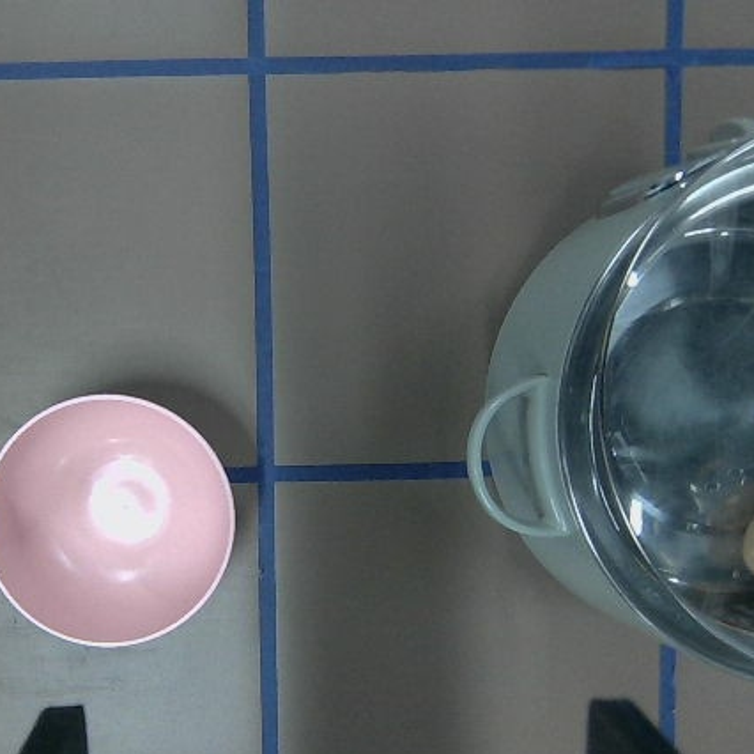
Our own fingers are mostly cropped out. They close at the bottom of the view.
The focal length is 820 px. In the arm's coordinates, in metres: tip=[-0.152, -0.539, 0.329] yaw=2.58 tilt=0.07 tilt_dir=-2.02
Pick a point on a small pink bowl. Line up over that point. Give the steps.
Small pink bowl: pixel (107, 521)
Going straight down, the gripper lands at: (292, 505)
Error right in the picture: about -0.109 m
Error up in the picture: about -0.007 m
Picture right, in the arm's axes = (cos(yaw), sin(yaw)) = (cos(2.58), sin(2.58)) = (-0.846, 0.533)
Picture up, in the arm's axes = (-sin(yaw), cos(yaw)) = (-0.533, -0.846)
Move = error right * picture right + error up * picture up = -0.109 * (-0.846, 0.533) + (-0.007) * (-0.533, -0.846) = (0.096, -0.052) m
Target = tip + move = (-0.152, -0.539) + (0.096, -0.052) = (-0.056, -0.591) m
Distance to move = sqrt(0.096^2 + (-0.052)^2) = 0.109 m
Lined up to begin with (within 0.02 m)? 0.109 >= 0.02, so no
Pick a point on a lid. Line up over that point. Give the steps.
Lid: pixel (696, 372)
Going straight down, the gripper lands at: (292, 505)
Error right in the picture: about 0.216 m
Error up in the picture: about 0.076 m
Picture right, in the arm's axes = (cos(yaw), sin(yaw)) = (cos(2.58), sin(2.58)) = (-0.846, 0.533)
Picture up, in the arm's axes = (-sin(yaw), cos(yaw)) = (-0.533, -0.846)
Move = error right * picture right + error up * picture up = 0.216 * (-0.846, 0.533) + 0.076 * (-0.533, -0.846) = (-0.223, 0.051) m
Target = tip + move = (-0.152, -0.539) + (-0.223, 0.051) = (-0.375, -0.488) m
Distance to move = sqrt((-0.223)^2 + 0.051^2) = 0.229 m
Lined up to begin with (within 0.02 m)? 0.229 >= 0.02, so no
